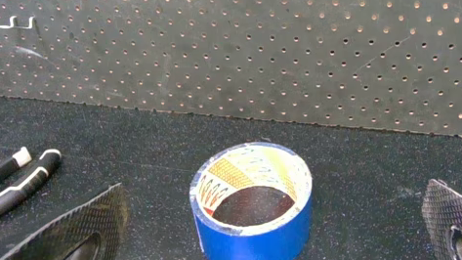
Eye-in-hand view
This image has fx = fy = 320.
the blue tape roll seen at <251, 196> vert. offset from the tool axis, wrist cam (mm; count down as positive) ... 147
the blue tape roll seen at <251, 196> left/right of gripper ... left
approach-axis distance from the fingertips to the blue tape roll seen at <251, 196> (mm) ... 132
